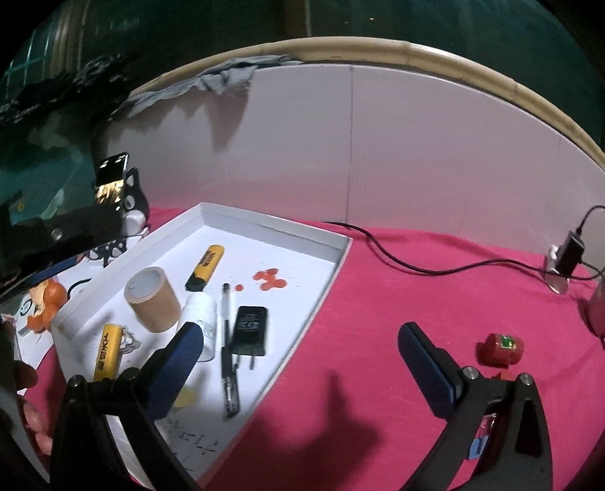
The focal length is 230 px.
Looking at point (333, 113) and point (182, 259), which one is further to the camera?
point (182, 259)

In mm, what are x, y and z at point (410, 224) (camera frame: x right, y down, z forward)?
(174, -47, 336)

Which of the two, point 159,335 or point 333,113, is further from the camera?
point 333,113

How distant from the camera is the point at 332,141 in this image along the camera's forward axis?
0.972 ft

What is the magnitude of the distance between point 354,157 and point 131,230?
38.2 centimetres

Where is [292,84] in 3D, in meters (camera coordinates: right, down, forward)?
(-0.011, -0.235, 0.257)

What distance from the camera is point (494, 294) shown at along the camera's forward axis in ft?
0.732

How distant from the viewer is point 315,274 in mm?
273

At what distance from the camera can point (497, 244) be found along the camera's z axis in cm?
30.6

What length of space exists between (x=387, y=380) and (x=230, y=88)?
1.273 ft

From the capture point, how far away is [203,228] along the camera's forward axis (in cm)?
35.9

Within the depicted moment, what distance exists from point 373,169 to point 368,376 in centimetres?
26.6

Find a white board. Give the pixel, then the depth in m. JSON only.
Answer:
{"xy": [378, 150], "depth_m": 0.288}

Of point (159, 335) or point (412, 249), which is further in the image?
point (412, 249)

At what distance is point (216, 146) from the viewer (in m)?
0.334

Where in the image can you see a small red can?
(501, 349)

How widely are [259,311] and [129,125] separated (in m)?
0.469

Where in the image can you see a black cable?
(397, 260)

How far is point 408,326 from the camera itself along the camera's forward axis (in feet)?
0.317

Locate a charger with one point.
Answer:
(569, 250)

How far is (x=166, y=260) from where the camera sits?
0.293 meters
